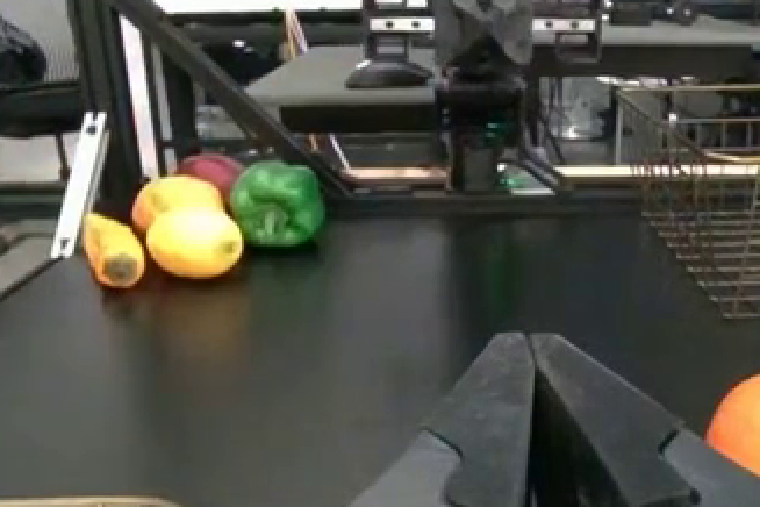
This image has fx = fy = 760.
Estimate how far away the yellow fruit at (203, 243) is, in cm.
58.4
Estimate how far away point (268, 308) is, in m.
0.558
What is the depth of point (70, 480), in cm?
37.3
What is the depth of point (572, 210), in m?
0.766
